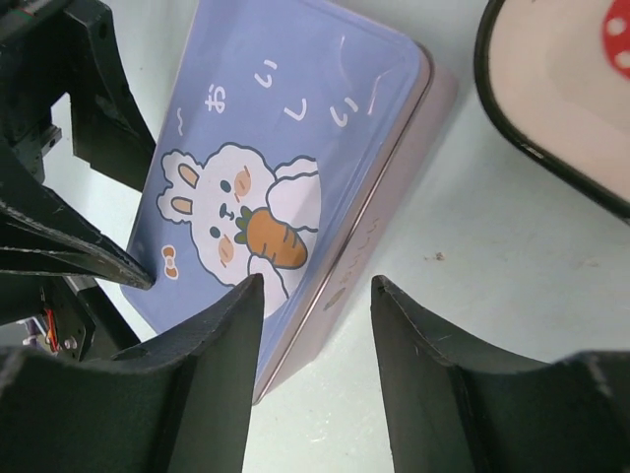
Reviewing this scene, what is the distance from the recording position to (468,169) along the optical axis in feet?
0.569

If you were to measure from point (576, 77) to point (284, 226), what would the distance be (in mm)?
127

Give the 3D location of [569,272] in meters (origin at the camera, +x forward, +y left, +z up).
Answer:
(0.158, -0.104, -0.014)

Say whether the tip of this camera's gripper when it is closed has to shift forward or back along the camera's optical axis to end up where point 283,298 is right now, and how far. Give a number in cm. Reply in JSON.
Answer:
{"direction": "forward", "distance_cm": 2.4}

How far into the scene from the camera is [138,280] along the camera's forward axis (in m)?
0.215

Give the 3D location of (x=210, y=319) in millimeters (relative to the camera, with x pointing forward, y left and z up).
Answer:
(98, 28, -21)

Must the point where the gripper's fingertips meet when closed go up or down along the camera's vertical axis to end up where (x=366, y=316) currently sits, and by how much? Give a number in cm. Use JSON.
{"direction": "down", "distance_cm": 2.7}

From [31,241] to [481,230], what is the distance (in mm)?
211

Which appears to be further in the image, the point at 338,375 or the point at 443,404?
the point at 338,375

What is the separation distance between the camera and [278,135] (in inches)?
6.46

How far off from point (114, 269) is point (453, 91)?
192 mm

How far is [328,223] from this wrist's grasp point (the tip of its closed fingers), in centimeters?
2.4

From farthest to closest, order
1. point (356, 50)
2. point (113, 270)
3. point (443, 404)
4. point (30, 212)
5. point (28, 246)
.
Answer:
1. point (113, 270)
2. point (28, 246)
3. point (30, 212)
4. point (356, 50)
5. point (443, 404)

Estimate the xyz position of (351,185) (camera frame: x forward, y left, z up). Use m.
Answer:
(0.147, -0.012, 0.020)

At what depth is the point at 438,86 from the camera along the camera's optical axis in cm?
14.8

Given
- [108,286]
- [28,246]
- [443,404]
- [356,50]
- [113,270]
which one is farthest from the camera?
[108,286]

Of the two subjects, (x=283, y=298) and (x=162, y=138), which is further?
(x=162, y=138)

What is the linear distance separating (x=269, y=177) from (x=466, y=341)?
0.368 feet

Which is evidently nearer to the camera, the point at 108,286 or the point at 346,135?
the point at 346,135

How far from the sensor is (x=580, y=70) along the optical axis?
143 mm

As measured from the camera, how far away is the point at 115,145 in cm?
22.6

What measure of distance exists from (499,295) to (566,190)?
0.172 feet

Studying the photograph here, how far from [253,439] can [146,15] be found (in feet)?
1.058

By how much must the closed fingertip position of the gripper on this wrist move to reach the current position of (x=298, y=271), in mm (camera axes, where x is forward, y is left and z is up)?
(17, 8, 3)

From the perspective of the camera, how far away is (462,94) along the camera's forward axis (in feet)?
0.557

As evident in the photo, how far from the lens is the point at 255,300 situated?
0.421ft

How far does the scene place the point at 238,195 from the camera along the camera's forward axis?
18.1 cm
